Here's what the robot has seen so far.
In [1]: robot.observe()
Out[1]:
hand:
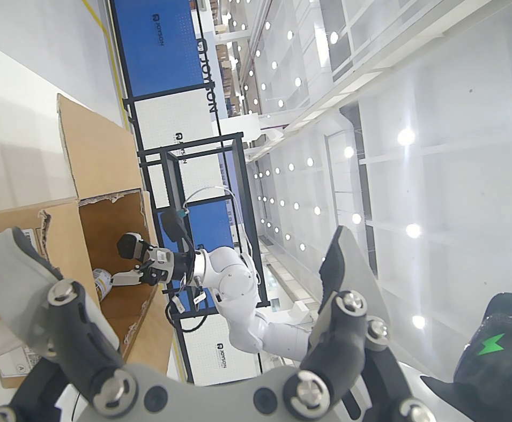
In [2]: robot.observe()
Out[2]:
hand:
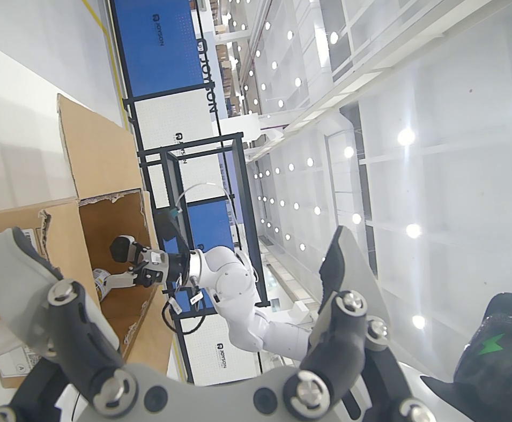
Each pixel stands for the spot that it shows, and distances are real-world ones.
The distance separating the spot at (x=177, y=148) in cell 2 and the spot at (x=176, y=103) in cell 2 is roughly 2.46 m.
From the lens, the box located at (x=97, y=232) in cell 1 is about 0.54 m away.
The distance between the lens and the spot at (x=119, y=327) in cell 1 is 0.41 m.
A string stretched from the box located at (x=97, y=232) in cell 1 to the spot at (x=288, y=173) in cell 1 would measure 6.81 m.
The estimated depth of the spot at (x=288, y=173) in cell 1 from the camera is 7.16 m.
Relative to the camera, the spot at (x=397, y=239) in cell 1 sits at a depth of 5.02 m.
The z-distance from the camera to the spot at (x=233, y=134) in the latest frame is 1.11 m.
